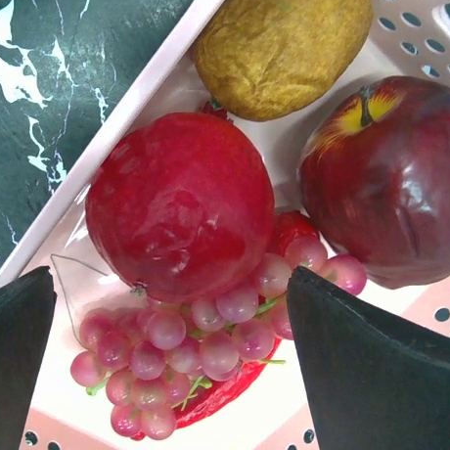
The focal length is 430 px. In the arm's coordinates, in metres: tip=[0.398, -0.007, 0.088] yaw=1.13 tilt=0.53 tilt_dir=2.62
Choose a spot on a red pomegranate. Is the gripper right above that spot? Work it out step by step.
Red pomegranate: at (181, 198)
Going straight down, the gripper lands at: (169, 270)
Error right in the picture ≈ 0.004 m
Error up in the picture ≈ 0.026 m
Picture right, in the arm's axes = (cos(yaw), sin(yaw)) = (cos(1.13), sin(1.13)) = (0.427, 0.904)
Picture up, in the arm's axes = (-sin(yaw), cos(yaw)) = (-0.904, 0.427)
Move = error right * picture right + error up * picture up = 0.004 * (0.427, 0.904) + 0.026 * (-0.904, 0.427) = (-0.022, 0.015) m
Target = tip + move = (0.398, -0.007) + (-0.022, 0.015) = (0.376, 0.008) m
Distance to move = sqrt((-0.022)^2 + 0.015^2) = 0.027 m
Lined up (within 0.02 m)? 0.027 >= 0.02, so no
